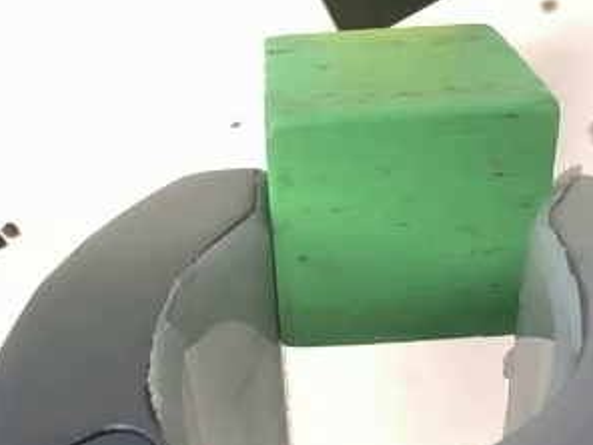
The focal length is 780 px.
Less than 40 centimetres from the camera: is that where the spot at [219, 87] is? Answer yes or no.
Yes.
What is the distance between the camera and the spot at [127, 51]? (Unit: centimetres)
Around 30.8 centimetres.
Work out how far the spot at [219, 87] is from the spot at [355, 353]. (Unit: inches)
My estimate is 5.3 inches.
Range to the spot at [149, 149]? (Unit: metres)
Somewhere near 0.323 metres.
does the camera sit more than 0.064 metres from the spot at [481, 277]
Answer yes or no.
Yes.
